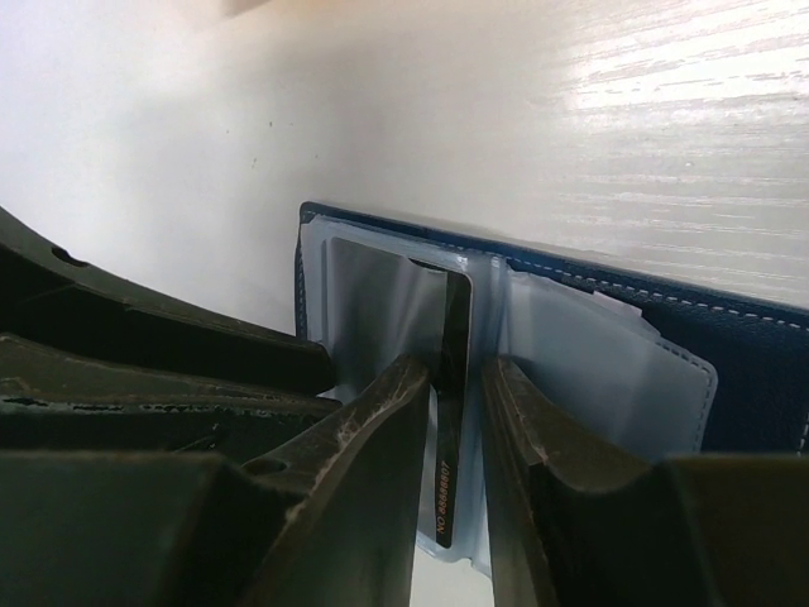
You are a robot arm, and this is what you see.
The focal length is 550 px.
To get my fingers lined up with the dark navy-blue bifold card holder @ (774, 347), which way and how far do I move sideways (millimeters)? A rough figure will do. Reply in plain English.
About 64 millimetres right, I think.

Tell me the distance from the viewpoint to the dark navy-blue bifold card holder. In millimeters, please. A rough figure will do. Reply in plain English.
108 millimetres, roughly.

